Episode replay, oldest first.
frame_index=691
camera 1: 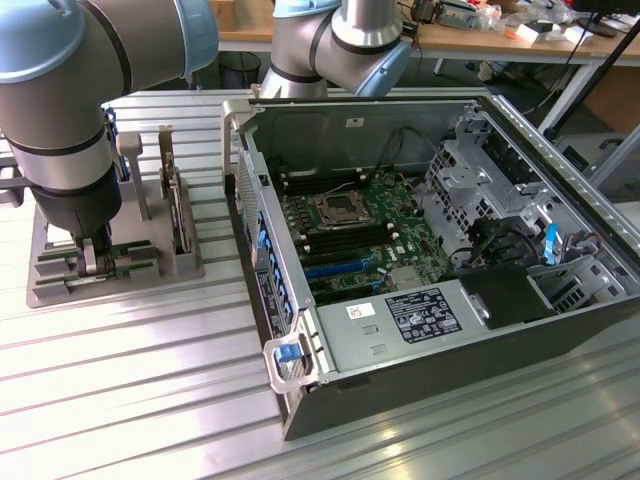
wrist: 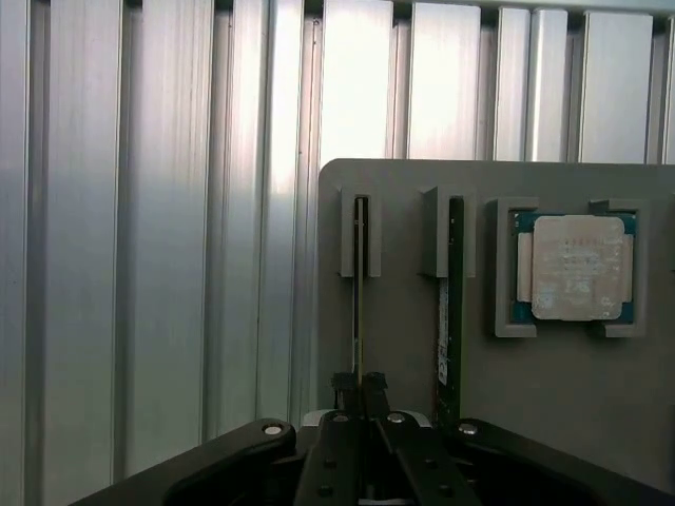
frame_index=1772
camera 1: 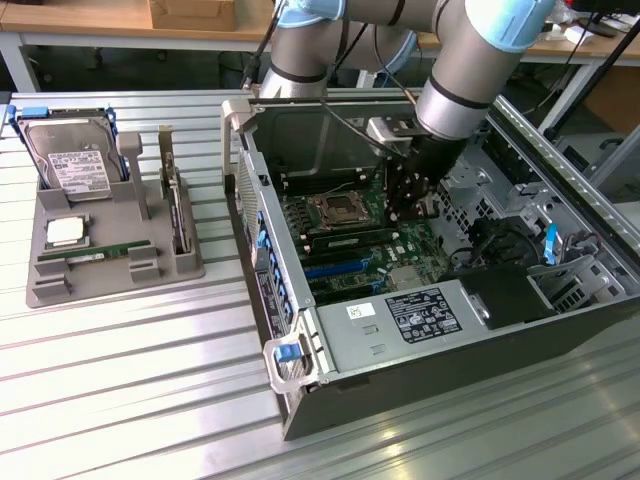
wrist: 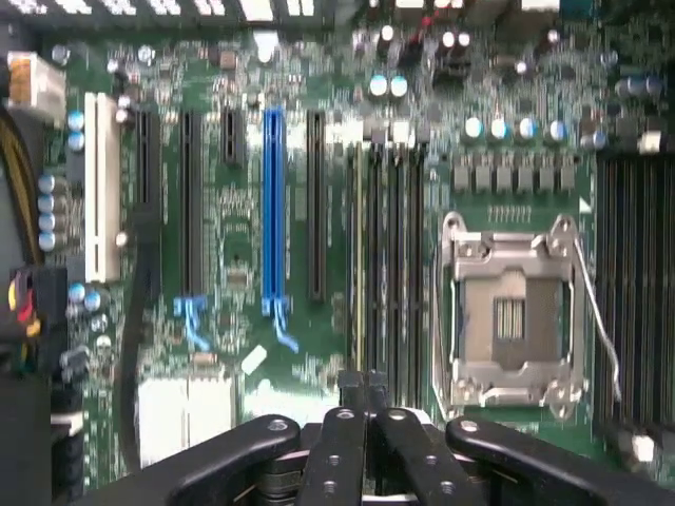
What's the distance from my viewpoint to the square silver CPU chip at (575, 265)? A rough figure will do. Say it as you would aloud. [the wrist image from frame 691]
Seventeen centimetres
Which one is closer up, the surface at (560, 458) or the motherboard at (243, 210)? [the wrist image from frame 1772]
The surface at (560, 458)
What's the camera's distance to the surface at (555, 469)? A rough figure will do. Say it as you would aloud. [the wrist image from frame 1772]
Eight centimetres
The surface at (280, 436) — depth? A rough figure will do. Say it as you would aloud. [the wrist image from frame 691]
Ten centimetres
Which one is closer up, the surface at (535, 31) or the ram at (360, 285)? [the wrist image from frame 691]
The ram at (360, 285)
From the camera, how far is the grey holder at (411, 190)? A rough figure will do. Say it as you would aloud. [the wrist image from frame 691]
Eighteen centimetres
